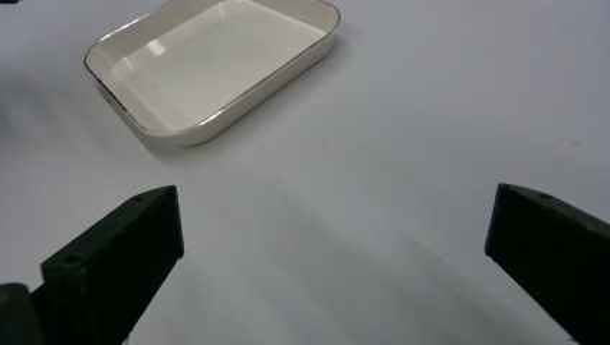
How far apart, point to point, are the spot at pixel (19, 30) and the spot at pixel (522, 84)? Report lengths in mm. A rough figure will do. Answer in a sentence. The Euclidean distance from the spot at pixel (19, 30) to the spot at pixel (522, 84) measures 445 mm.
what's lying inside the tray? nothing, it's empty
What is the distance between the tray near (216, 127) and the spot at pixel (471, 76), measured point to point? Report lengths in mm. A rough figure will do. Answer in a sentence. The actual distance between the tray near (216, 127) and the spot at pixel (471, 76) is close to 149 mm.
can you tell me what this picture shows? a shallow off-white tray with a dark rim sits on a pale surface, with two dark gripper fingers reaching in from the sides.
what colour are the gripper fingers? they're black.
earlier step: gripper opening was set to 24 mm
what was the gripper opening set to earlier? 24 mm
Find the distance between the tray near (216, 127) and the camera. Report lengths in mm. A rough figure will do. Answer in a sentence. The tray near (216, 127) appears at a camera distance of 174 mm.
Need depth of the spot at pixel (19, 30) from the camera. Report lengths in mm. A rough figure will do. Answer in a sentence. The z-distance from the camera to the spot at pixel (19, 30) is 316 mm.
